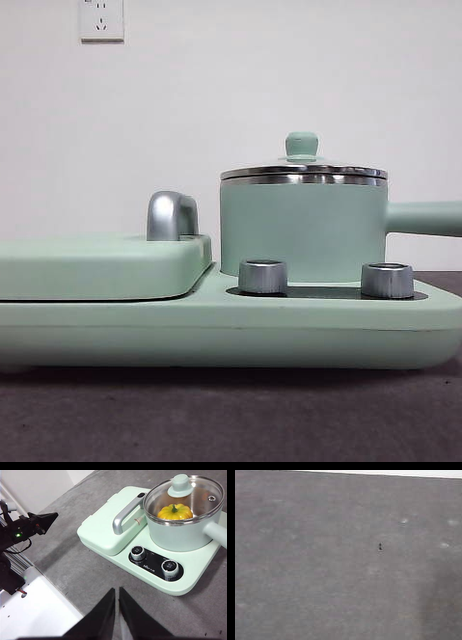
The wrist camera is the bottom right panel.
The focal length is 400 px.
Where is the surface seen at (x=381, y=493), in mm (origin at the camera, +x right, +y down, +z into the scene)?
(51, -95, 625)

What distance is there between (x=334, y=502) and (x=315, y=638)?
0.985 ft

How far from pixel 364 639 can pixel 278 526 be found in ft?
0.802

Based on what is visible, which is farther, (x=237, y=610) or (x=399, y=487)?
(x=399, y=487)

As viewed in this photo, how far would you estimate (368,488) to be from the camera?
647 mm

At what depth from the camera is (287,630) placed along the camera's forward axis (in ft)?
1.098

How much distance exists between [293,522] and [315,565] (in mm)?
115

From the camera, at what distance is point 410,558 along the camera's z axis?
434mm

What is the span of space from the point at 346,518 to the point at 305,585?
169 millimetres

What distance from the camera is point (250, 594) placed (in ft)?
1.266

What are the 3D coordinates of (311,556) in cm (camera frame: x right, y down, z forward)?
(-3.9, 0.2, 44.7)

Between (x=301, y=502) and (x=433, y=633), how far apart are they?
1.086ft

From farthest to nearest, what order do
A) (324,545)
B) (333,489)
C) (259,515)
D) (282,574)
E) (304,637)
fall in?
1. (333,489)
2. (259,515)
3. (324,545)
4. (282,574)
5. (304,637)

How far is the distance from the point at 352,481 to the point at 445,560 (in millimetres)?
295

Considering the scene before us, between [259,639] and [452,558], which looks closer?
[259,639]

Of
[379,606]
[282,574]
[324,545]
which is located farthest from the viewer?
[324,545]

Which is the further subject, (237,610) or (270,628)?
(237,610)

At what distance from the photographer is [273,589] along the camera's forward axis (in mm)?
390

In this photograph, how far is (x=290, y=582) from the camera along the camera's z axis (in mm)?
401

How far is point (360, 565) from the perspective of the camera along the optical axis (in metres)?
0.426

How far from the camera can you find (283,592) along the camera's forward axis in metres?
0.385

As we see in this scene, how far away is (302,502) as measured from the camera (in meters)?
0.590

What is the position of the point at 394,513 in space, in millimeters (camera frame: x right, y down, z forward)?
(62, -57, 551)
